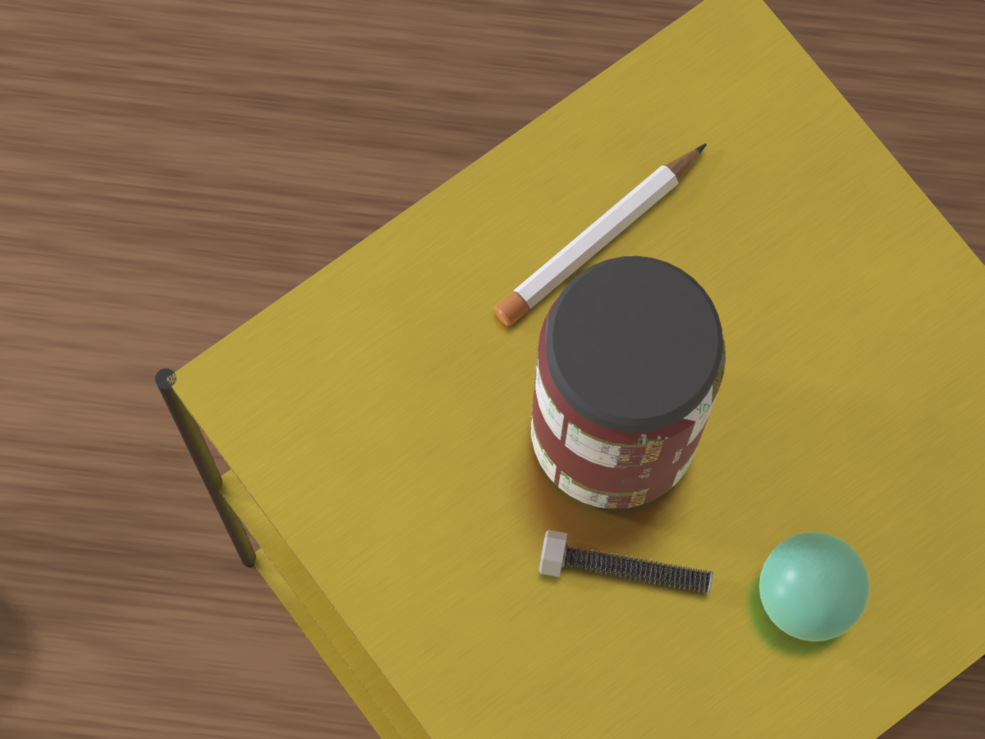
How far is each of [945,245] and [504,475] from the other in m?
0.208

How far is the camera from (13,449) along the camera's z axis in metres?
1.412

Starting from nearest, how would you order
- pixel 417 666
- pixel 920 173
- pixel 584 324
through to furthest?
pixel 584 324 → pixel 417 666 → pixel 920 173

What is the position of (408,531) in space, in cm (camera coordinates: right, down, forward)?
(-3.4, 6.5, 99.7)

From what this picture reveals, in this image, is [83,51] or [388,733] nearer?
[388,733]

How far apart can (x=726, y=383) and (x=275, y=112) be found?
0.530m

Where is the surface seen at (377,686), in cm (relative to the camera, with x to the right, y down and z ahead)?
(-5.4, 15.0, 117.5)

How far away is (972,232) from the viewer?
1.451 metres

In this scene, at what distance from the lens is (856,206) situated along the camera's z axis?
3.394 feet

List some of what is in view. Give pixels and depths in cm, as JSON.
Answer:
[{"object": "jar", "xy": [625, 381], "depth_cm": 87.2}, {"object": "pencil", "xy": [593, 238], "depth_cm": 102.0}]

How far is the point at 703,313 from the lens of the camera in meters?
0.879

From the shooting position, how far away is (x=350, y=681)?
1.370 meters

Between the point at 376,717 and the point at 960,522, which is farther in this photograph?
the point at 376,717

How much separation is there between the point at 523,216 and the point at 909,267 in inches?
6.38

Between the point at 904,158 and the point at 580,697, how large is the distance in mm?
584

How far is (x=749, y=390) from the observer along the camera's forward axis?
39.89 inches

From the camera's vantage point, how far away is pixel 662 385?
2.860 feet

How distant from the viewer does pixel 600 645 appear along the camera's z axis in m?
0.985
